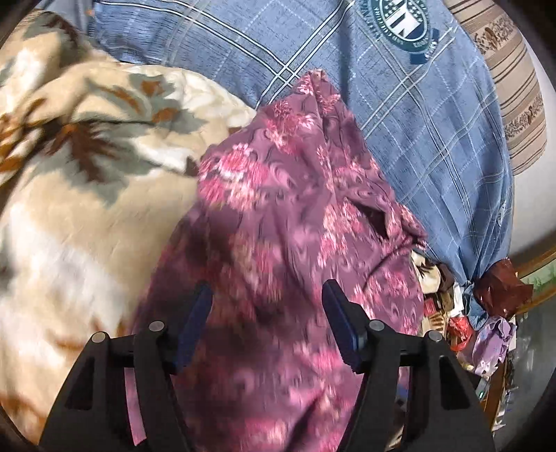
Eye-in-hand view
Q: distance between pixel (357, 172) and pixel (340, 176)? (Unit: cm) A rough figure will do. Return JSON.
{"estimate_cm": 3}
how far away is pixel (202, 163) from the camera in this shot
(Unit: cm) A rough figure will do. Return JSON.
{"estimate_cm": 18}
Tell which is farther away: pixel (357, 172) or pixel (149, 136). Return JSON.
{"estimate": "pixel (357, 172)"}
